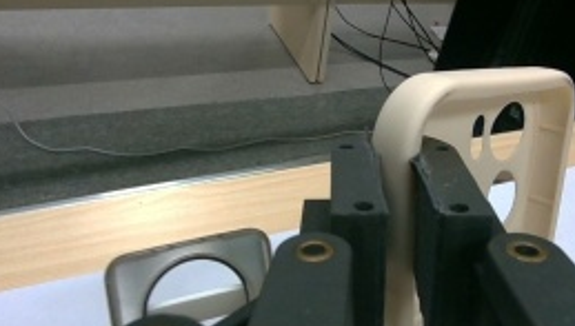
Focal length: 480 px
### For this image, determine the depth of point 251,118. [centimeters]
169.4 cm

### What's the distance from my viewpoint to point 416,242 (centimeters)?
9.2 cm

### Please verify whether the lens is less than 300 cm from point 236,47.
yes

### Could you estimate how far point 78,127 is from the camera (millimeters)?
1598 mm

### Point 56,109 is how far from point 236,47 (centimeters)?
74.6 cm

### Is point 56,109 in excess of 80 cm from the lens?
yes

